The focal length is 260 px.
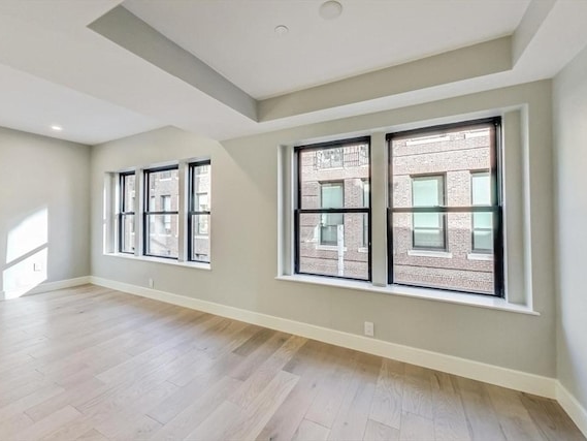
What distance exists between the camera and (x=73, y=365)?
7.61 ft

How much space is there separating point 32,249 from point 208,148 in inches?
145

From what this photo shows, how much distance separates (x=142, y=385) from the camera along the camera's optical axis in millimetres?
2060

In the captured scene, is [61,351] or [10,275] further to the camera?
[10,275]

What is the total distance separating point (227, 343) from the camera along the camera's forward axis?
277 cm

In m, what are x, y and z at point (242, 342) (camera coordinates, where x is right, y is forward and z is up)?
(-0.55, 2.79, -1.31)

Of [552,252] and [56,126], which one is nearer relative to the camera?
[552,252]

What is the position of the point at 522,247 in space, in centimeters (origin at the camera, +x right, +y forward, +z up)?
(187, 215, -22)

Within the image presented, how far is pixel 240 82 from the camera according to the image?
248 cm

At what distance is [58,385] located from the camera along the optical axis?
2.03 m

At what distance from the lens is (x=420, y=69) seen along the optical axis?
6.96ft

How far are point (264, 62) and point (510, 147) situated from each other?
2163mm

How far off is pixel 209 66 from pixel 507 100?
246 centimetres

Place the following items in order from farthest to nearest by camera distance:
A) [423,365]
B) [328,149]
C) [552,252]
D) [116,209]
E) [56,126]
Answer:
[116,209], [56,126], [328,149], [423,365], [552,252]

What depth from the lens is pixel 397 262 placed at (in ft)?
8.82

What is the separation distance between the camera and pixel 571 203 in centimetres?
177

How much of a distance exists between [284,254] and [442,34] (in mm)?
2490

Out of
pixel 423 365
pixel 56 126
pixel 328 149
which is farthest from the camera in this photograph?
pixel 56 126

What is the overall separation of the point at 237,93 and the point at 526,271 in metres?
2.98

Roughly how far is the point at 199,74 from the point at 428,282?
9.23 feet

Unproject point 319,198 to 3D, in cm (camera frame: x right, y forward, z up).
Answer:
(30, 313, 26)

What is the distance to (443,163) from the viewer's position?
250 centimetres

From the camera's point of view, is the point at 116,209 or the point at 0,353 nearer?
the point at 0,353
